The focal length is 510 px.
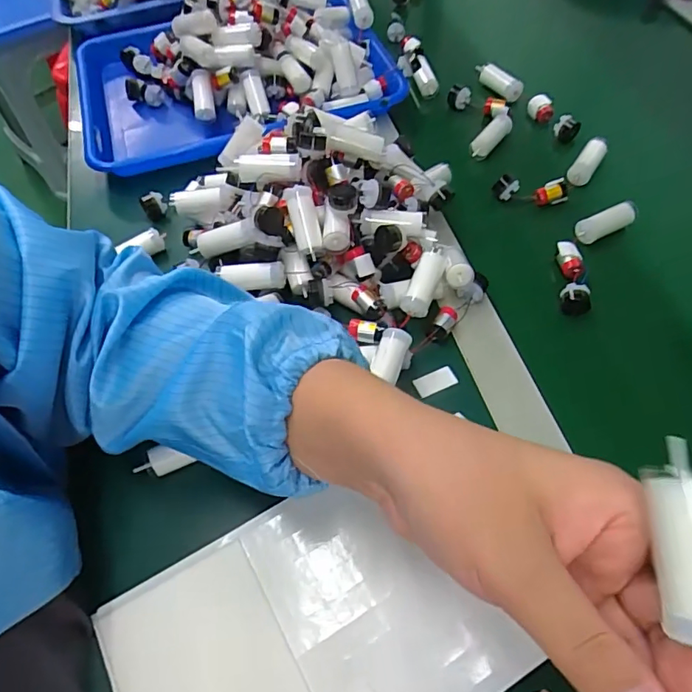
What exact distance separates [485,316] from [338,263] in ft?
0.41

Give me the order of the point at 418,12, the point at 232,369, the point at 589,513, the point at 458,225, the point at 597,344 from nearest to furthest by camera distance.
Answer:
the point at 589,513 < the point at 232,369 < the point at 597,344 < the point at 458,225 < the point at 418,12

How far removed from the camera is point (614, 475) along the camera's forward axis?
0.19 metres

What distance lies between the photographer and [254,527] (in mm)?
324

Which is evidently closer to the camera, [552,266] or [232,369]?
[232,369]

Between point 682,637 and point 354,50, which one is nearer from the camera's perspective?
point 682,637

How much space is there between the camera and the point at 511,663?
0.910ft

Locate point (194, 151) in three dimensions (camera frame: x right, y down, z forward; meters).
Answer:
(-0.152, -0.195, 0.515)

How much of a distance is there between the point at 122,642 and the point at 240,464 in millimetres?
125

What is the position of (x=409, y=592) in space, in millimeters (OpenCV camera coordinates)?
(38, 145, 302)

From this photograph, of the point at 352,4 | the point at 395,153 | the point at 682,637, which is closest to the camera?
the point at 682,637

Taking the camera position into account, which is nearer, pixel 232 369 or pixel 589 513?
pixel 589 513

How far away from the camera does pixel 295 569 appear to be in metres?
0.31

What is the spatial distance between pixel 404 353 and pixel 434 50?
1.15m

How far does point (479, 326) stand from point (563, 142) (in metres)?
0.27

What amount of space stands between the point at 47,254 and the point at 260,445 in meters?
0.15

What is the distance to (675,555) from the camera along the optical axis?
0.524 ft

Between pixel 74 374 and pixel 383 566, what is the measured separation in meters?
0.21

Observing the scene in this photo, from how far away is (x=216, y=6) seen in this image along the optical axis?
0.53 meters

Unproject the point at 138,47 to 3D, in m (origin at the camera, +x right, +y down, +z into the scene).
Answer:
(-0.245, -0.352, 0.604)

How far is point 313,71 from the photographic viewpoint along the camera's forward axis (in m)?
0.55

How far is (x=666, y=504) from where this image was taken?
0.539 feet

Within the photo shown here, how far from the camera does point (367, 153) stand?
0.42 meters
